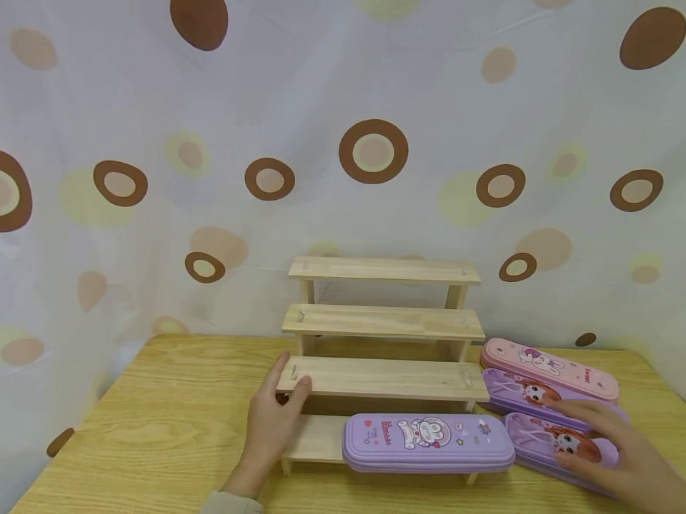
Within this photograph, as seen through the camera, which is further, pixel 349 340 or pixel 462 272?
pixel 349 340

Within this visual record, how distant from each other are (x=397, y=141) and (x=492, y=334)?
50.5 cm

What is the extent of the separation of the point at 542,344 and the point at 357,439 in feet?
1.660

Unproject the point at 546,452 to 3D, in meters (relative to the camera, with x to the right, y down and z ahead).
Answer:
(0.277, 0.295, 0.471)

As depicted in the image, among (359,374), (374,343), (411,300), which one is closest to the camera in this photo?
(359,374)

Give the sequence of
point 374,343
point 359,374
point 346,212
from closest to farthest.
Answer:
point 359,374, point 346,212, point 374,343

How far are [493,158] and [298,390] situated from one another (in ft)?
1.521

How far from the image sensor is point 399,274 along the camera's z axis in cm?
55.5

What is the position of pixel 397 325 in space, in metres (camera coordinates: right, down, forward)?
(0.080, 0.113, 0.521)

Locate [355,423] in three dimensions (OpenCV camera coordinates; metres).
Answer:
(0.017, 0.243, 0.463)

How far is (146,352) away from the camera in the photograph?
2.304ft

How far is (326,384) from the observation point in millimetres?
499

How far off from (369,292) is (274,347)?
241 millimetres

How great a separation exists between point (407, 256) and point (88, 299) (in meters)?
0.522

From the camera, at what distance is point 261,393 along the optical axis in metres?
0.482

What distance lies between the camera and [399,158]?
0.519 m

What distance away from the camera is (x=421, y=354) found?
2.254ft

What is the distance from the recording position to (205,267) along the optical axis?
63.5 cm

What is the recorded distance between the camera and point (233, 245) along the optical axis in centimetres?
61.6

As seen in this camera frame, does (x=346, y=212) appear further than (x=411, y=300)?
No

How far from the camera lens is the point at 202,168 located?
0.528m

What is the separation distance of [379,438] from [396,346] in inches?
11.47

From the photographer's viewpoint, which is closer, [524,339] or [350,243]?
[350,243]
